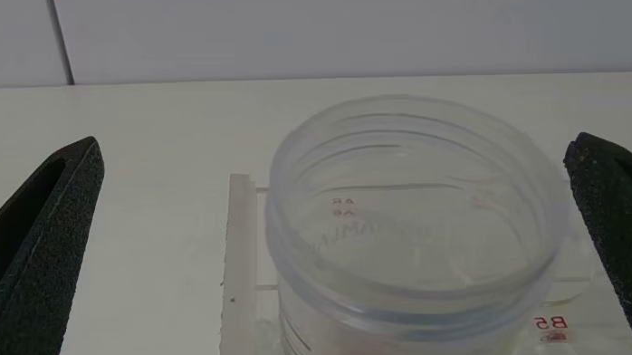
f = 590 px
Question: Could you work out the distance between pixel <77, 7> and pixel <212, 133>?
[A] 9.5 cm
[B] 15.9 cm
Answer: [A] 9.5 cm

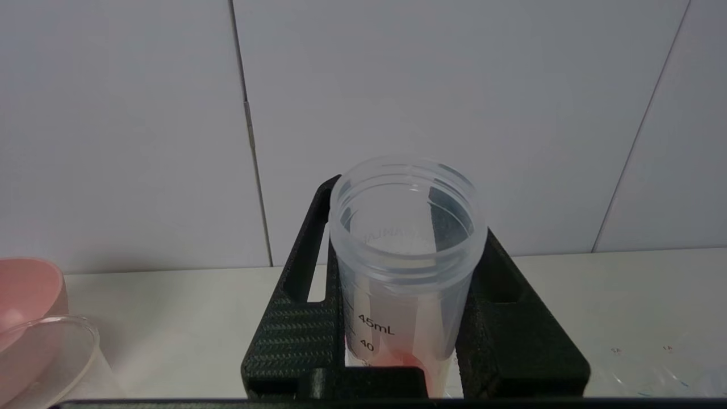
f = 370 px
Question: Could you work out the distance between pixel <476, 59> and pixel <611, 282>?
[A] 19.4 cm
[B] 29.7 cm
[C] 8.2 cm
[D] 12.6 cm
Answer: [B] 29.7 cm

